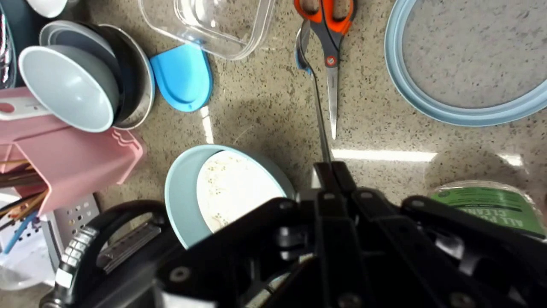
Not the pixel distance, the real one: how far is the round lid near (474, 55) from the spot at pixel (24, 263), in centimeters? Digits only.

94

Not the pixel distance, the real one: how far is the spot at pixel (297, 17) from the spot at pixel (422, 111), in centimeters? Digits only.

19

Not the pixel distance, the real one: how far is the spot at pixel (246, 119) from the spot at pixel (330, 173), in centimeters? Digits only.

34

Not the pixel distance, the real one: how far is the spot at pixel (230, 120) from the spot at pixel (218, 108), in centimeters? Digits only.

3

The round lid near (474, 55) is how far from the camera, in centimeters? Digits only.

34

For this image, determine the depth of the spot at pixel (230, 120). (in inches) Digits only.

20

